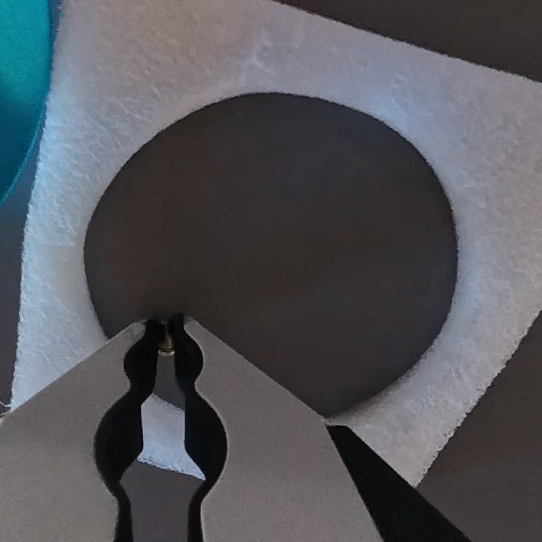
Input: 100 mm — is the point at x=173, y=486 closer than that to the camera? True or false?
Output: false
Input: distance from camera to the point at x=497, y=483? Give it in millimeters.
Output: 174
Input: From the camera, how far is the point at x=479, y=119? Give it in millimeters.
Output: 132
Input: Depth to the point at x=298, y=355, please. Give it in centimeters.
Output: 15.6
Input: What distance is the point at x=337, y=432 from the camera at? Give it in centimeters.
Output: 9.5
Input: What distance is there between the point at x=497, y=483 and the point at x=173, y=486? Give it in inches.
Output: 3.9
